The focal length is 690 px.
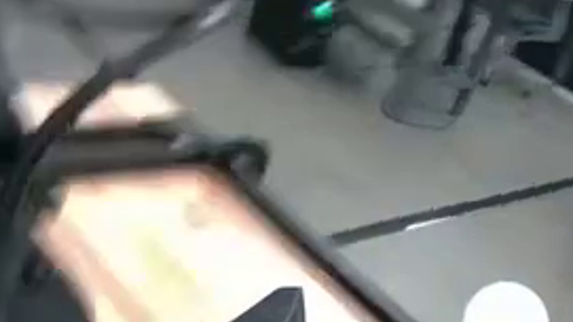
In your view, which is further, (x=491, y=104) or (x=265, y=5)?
(x=491, y=104)

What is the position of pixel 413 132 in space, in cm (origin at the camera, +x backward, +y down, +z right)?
(-353.3, -14.8, 66.5)

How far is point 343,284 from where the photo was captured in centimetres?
66.6

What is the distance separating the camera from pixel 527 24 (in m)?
3.89

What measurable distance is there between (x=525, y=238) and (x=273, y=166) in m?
1.12

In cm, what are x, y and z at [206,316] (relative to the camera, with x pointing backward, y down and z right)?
(-57.9, 12.9, -6.4)

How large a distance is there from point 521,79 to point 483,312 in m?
4.52

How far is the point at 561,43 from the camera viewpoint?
436.0 centimetres

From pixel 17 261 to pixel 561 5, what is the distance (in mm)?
4228

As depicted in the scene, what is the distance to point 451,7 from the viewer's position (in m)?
3.46

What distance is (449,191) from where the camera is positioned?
119.50 inches

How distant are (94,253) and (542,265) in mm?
2418

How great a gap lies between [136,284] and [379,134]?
9.360 ft

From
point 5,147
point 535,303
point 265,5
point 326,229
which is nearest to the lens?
point 5,147

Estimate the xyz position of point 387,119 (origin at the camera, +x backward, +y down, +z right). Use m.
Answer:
(-3.579, -0.214, 0.539)

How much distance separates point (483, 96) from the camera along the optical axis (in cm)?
452.3

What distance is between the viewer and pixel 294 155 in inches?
114.00

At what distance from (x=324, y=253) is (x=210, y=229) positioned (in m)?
0.11

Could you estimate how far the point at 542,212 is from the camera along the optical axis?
10.261ft

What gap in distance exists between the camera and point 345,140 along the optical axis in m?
3.19

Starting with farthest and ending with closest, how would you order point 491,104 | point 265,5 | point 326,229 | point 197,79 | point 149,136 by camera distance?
1. point 491,104
2. point 265,5
3. point 197,79
4. point 326,229
5. point 149,136

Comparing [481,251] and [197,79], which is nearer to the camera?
[481,251]

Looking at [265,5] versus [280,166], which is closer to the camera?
[280,166]
